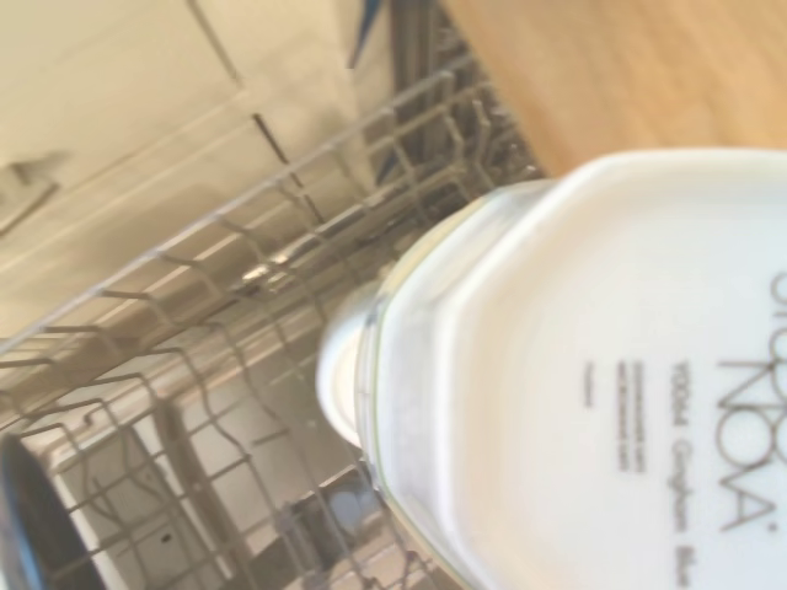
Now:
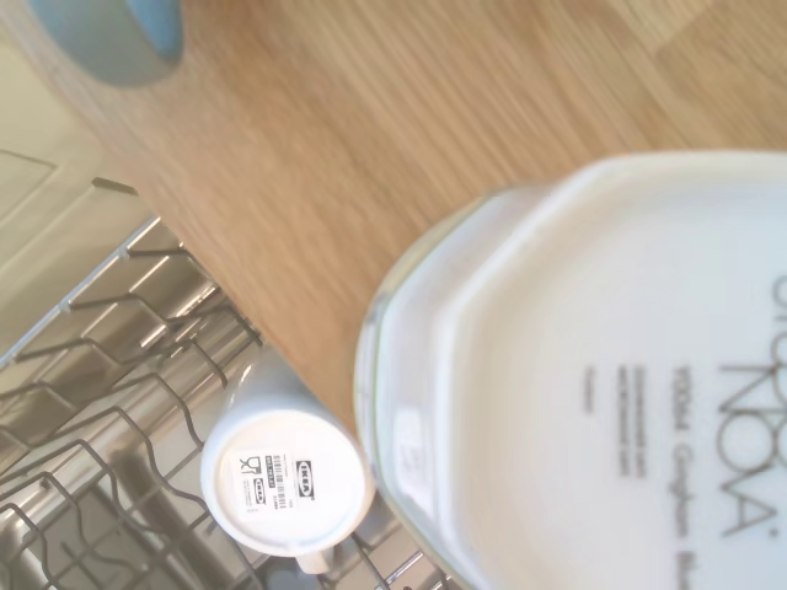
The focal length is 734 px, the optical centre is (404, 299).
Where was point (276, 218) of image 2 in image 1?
[579, 62]
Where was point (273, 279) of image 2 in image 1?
[570, 106]
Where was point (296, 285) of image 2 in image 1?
[586, 113]
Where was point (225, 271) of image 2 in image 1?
[535, 94]
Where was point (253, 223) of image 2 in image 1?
[562, 63]
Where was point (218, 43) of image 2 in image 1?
out of view
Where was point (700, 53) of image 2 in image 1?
out of view
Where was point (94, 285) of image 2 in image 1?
[291, 173]
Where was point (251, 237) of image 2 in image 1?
[558, 73]
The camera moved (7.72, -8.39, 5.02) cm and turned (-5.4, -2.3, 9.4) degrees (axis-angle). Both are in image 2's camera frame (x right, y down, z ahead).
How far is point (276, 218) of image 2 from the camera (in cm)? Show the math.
Same point in image 1: (579, 62)
Lens distortion: small
Corrected for the turn = (579, 62) rotated by (5.4, 2.3, -9.4) degrees = (569, -49)
Parallax in x = 569 - 276 = 293 px
Pixels from centre = 569 - 404 = 165 px
Depth = (focal length × move right - pixels from centre × move ahead) / parallax = (734 × 7.72 - 165 × 5.02) / 293 = (5666.48 - 828.3) / 293 = 4838.18 / 293 = 16.5 cm
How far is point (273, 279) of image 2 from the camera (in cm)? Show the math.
Same point in image 1: (570, 106)
Lens distortion: small
Corrected for the turn = (570, 106) rotated by (5.4, 2.3, -9.4) degrees = (566, 0)
Parallax in x = 566 - 273 = 293 px
Pixels from centre = 566 - 404 = 162 px
Depth = (focal length × move right - pixels from centre × move ahead) / parallax = (734 × 7.72 - 162 × 5.02) / 293 = (5666.48 - 813.24) / 293 = 4853.24 / 293 = 16.6 cm
